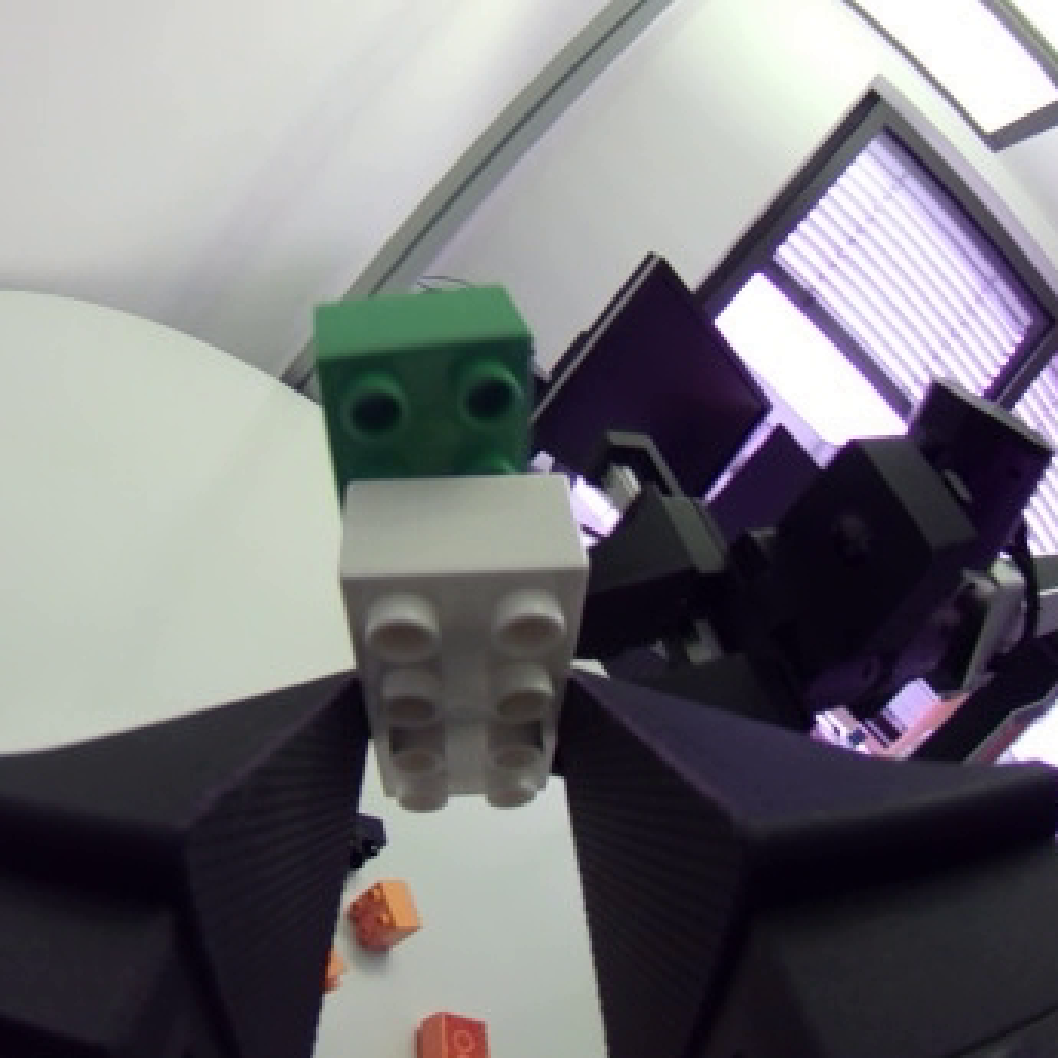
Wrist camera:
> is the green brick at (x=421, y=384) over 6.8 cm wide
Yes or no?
No.
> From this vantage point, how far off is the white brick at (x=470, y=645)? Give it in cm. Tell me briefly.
From where the picture was taken, the white brick at (x=470, y=645) is about 9.5 cm away.
